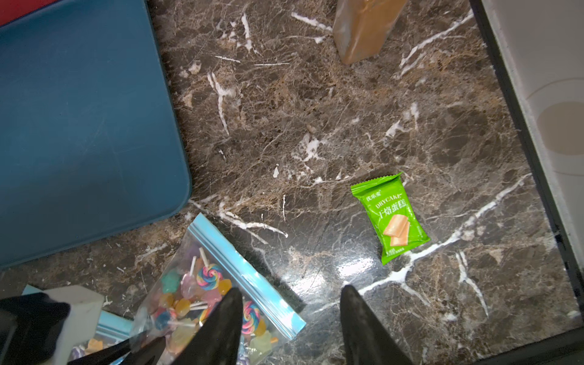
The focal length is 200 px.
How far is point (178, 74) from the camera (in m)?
0.237
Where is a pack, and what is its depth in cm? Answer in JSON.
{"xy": [390, 217], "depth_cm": 20.5}
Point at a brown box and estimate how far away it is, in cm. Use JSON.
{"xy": [363, 28], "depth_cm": 16.9}
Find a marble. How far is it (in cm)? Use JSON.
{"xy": [284, 126], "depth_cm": 22.9}
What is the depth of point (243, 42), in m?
0.232
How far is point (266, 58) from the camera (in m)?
0.230
